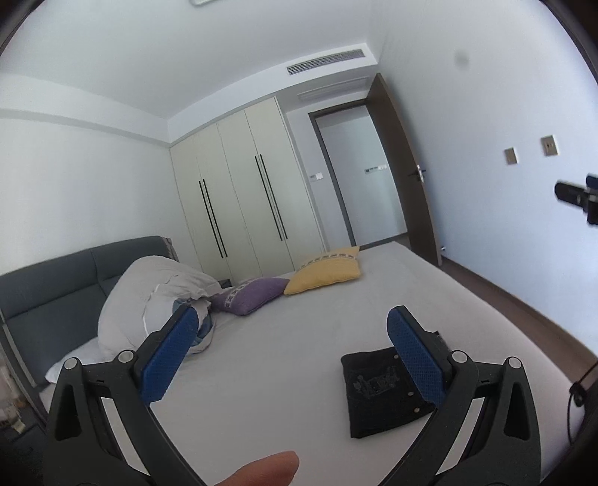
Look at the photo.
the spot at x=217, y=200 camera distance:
2283 mm
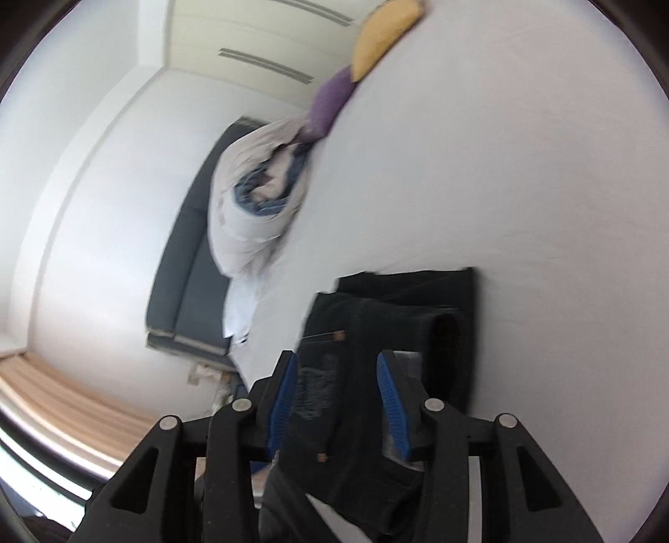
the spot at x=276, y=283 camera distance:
739 mm
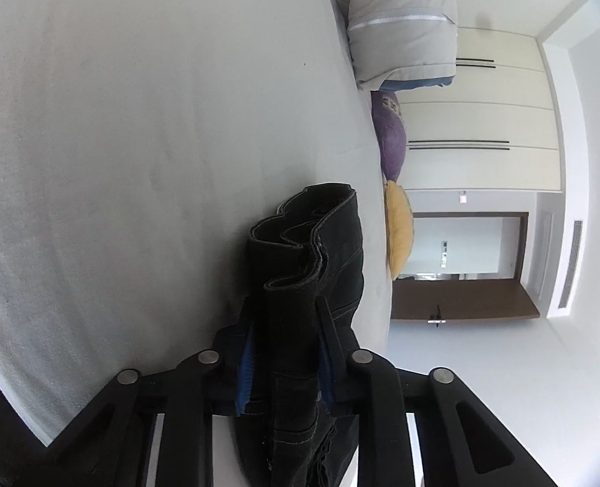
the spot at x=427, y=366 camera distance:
1730 mm
